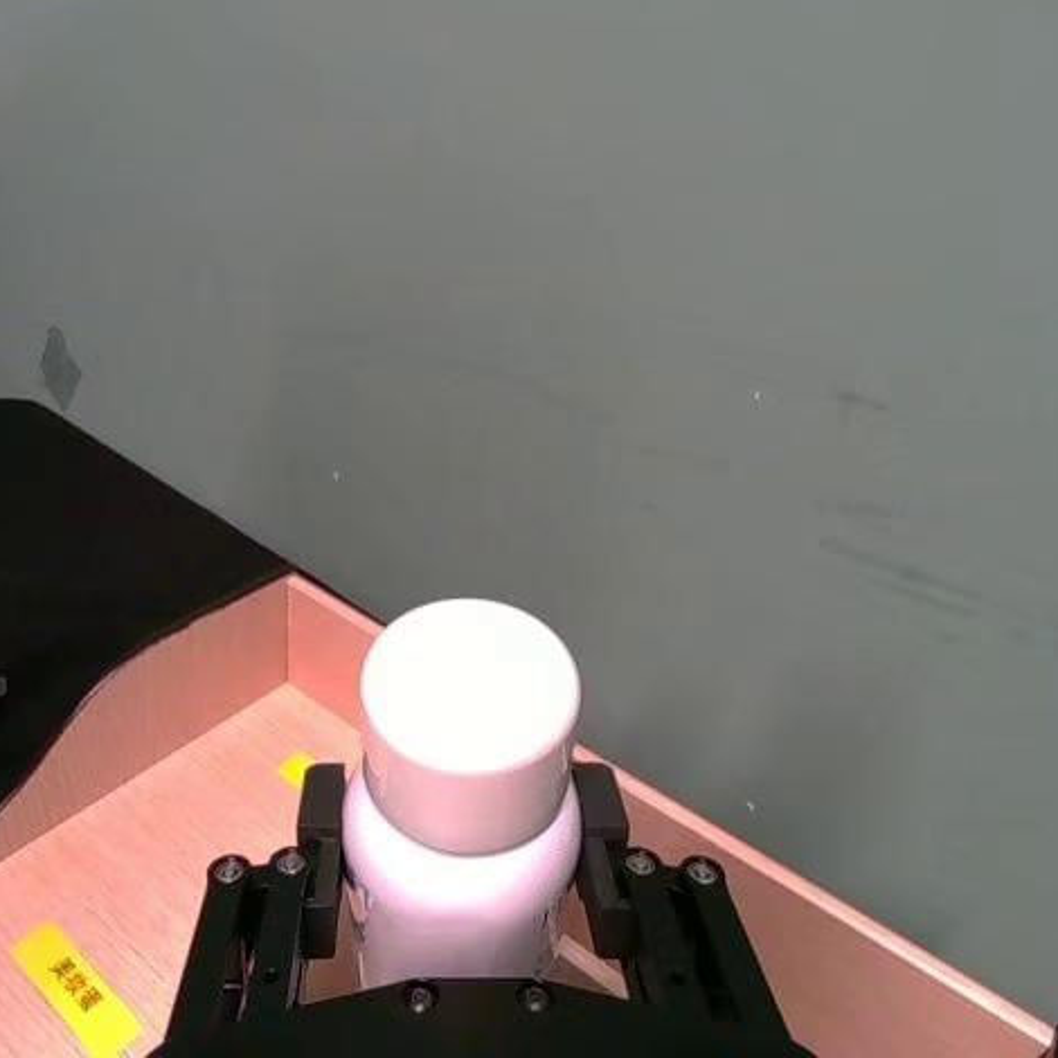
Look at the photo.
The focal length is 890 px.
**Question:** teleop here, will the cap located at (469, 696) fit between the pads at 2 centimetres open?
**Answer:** no

